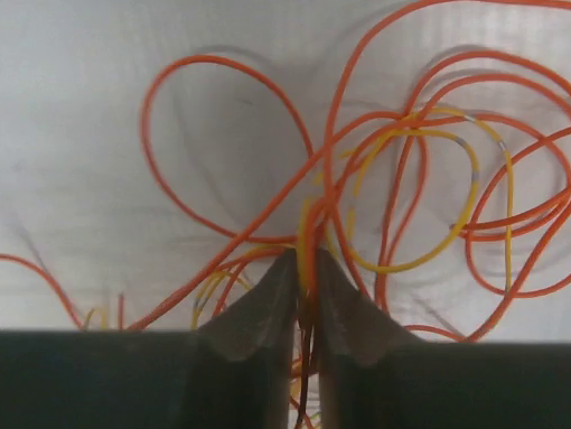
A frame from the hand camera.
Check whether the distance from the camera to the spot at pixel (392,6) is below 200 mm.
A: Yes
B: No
A: Yes
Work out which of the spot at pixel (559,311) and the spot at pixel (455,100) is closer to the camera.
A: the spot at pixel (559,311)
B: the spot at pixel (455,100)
B: the spot at pixel (455,100)
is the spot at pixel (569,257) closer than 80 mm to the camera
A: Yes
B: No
B: No
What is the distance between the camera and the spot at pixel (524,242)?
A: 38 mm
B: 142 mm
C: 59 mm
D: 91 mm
B: 142 mm
